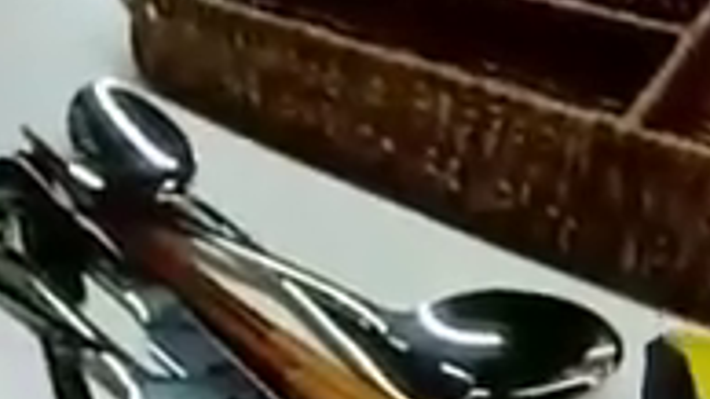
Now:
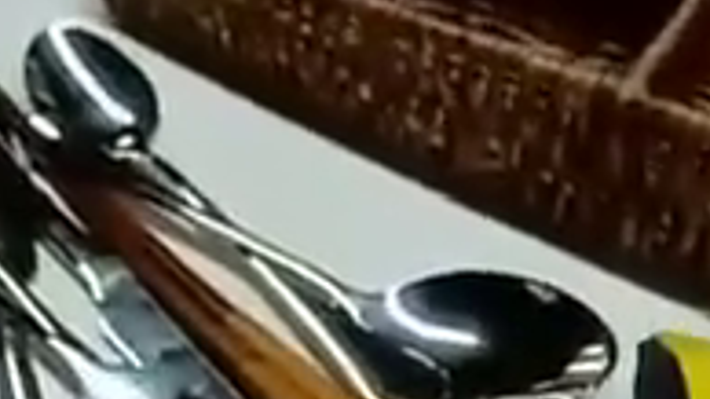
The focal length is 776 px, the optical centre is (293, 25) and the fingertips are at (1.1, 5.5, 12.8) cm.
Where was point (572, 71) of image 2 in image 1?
[574, 111]
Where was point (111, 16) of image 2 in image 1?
[142, 78]
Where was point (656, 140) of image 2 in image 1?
[651, 170]
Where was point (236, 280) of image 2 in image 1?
[275, 303]
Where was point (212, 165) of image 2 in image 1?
[247, 205]
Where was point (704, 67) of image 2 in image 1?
[695, 114]
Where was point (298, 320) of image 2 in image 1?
[332, 337]
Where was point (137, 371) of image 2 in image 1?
[185, 382]
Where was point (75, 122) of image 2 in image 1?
[118, 168]
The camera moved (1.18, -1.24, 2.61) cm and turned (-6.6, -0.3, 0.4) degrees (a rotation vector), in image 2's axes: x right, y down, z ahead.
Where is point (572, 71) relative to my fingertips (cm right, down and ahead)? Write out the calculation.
Match in image 1: (574, 111)
Lens distortion: large, but it has little effect on this depth
Corrected for the turn = (574, 111) rotated by (6.6, 0.3, -0.4) degrees = (577, 19)
Shift in y = 19 - 71 = -52 px
Pixels from centre = 19 - 25 = -6 px
Depth = (focal length · move down - pixels from centre · move ahead) / shift = (776 · (-1.24) - (-6) · 2.61) / (-52) = (-962.24 - (-15.66)) / (-52) = -946.58 / (-52) = 18.2 cm
Right of the camera ≈ 6.9 cm
Down from the camera ≈ 1.1 cm
Offset = (right, down, depth) - fingertips = (6.9, 1.1, 18.2) - (1.1, 5.5, 12.8) = (5.8, -4.4, 5.4) cm
Between the fingers? no
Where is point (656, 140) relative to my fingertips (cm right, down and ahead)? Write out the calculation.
Match in image 1: (651, 170)
Lens distortion: large, but it has little effect on this depth
Corrected for the turn = (651, 170) rotated by (6.6, 0.3, -0.4) degrees = (651, 77)
Shift in y = 77 - 140 = -63 px
Pixels from centre = 77 - 25 = 52 px
Depth = (focal length · move down - pixels from centre · move ahead) / shift = (776 · (-1.24) - 52 · 2.61) / (-63) = (-962.24 - 135.72) / (-63) = -1097.96 / (-63) = 17.4 cm
Right of the camera ≈ 8.9 cm
Down from the camera ≈ 2.8 cm
Offset = (right, down, depth) - fingertips = (8.9, 2.8, 17.4) - (1.1, 5.5, 12.8) = (7.8, -2.7, 4.6) cm
Between the fingers? no
